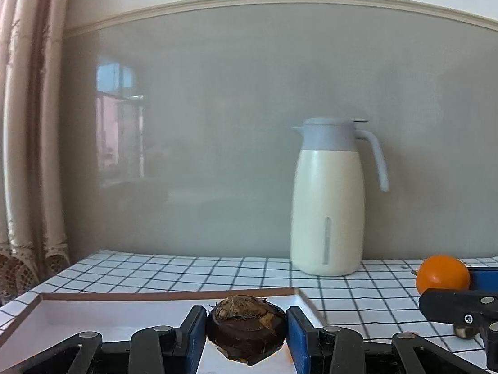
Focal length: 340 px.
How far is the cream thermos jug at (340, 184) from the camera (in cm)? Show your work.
True span ~ 26.6 cm
Edge pixels: (337, 275), (343, 118)
Span in the image = sqrt((343 - 337)**2 + (275 - 118)**2) = 157 px
Depth = focal length * true span / span in the image = 340 * 26.6 / 157 = 57.6 cm
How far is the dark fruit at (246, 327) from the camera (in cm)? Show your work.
True span ~ 2.8 cm
Edge pixels: (236, 360), (256, 298)
Span in the image = sqrt((256 - 236)**2 + (360 - 298)**2) = 65 px
Depth = focal length * true span / span in the image = 340 * 2.8 / 65 = 14.6 cm
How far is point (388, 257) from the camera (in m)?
0.665
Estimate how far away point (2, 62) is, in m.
0.527
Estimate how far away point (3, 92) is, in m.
0.544
